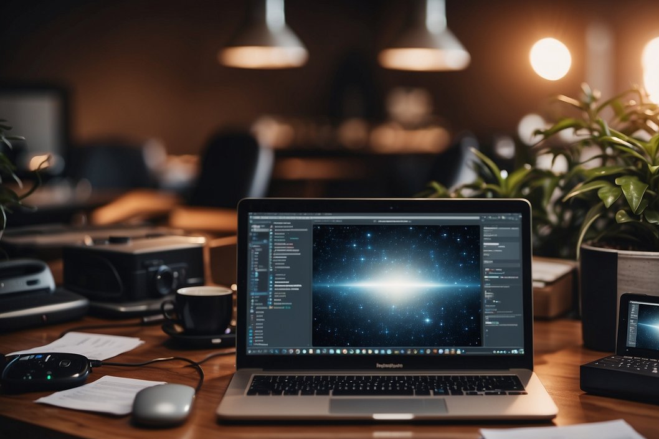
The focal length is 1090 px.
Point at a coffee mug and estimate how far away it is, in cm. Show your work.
Location: (200, 309)
Endpoints: (162, 309), (233, 309)
Size in the image = 233 - 162 = 71 px
Actual size ≈ 8.7 cm
Distance from the camera = focal length · actual size / size in the image = 1090 · 8.7 / 71 = 133.6 cm
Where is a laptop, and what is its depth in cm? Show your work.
Location: (383, 313)
Endpoints: (238, 307), (531, 316)
Size in the image = √((531 - 238)² + (316 - 307)²) = 293 px
Actual size ≈ 32.1 cm
Distance from the camera = focal length · actual size / size in the image = 1090 · 32.1 / 293 = 119.4 cm
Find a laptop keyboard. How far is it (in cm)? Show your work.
Location: (385, 386)
Endpoints: (251, 386), (521, 386)
Size in the image = 521 - 251 = 270 px
Actual size ≈ 28.4 cm
Distance from the camera = focal length · actual size / size in the image = 1090 · 28.4 / 270 = 114.7 cm
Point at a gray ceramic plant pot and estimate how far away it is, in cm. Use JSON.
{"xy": [635, 279], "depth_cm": 129.4}
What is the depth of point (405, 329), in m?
1.190
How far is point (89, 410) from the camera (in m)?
1.113
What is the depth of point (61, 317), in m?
1.435
